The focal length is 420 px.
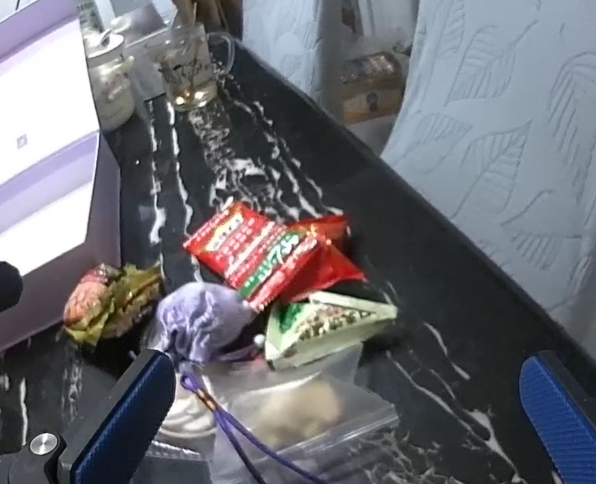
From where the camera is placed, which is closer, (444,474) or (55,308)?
(444,474)

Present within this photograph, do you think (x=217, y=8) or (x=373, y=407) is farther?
(x=217, y=8)

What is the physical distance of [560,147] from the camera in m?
0.400

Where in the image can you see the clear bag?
(303,412)

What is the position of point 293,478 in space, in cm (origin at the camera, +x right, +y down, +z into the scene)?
(-0.5, 12.4, 19.6)

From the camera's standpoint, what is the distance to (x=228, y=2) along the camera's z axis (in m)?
1.138

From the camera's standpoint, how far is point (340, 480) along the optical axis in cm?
18.9

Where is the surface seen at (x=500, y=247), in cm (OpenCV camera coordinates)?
(25.6, 0.8, 48.9)

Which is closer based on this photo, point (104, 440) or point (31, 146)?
point (104, 440)

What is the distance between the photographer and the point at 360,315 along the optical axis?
230mm

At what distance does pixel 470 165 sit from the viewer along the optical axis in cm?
52.3

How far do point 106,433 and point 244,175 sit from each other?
0.345m

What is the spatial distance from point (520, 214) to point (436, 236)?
241mm

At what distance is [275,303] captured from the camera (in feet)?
0.870

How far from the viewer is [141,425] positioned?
3.59 inches

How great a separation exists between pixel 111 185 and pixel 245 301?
0.259m

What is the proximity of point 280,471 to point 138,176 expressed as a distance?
37.1 cm

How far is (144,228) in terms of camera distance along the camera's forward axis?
38.7 centimetres
